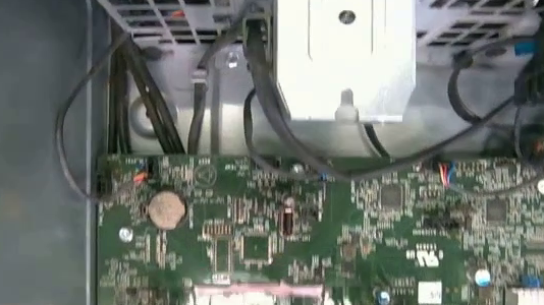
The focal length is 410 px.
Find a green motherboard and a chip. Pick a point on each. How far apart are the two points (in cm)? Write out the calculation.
Green motherboard: pixel (416, 275), depth: about 22.2 cm
Chip: pixel (497, 205), depth: about 22.0 cm
Gap across the image: about 5.9 cm
Depth gap = 22.2 - 22.0 = 0.2 cm
Straight-line distance = sqrt(gap across the image^2 + depth gap^2) = sqrt(5.9^2 + 0.2^2) = 5.9 cm
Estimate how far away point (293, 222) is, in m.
0.217
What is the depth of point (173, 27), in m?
0.202
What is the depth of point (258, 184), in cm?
22.3
